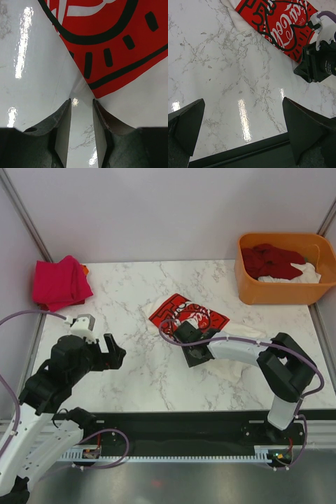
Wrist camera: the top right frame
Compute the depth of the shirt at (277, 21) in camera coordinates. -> The camera is 41.5 cm from the shirt at (277, 21).
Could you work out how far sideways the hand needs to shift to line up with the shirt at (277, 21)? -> Close to 10.4 cm right.
